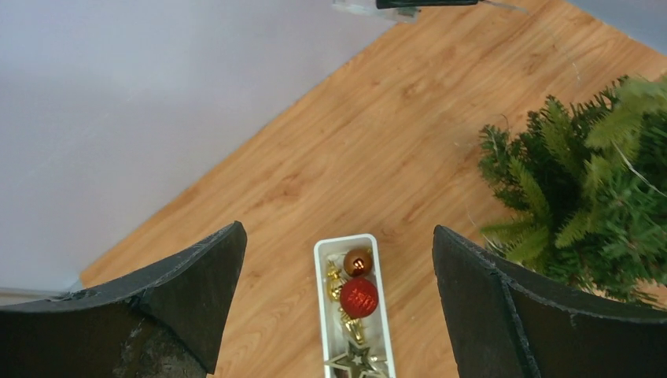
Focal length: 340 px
* **the red ball at 359,298 offset from gripper (L/R):** 3.0 cm right
* **the gold ball at 357,261 lateral offset relative to the gripper:** 2.9 cm right
* **the white plastic tray at 332,247 separation from fingertips:** 40.8 cm
* **the gold ball at 357,261 depth along approach from the gripper tips:** 17.1 cm
* **jaw tips to the red ball at 359,298 forward along the gripper's axis:** 10.6 cm
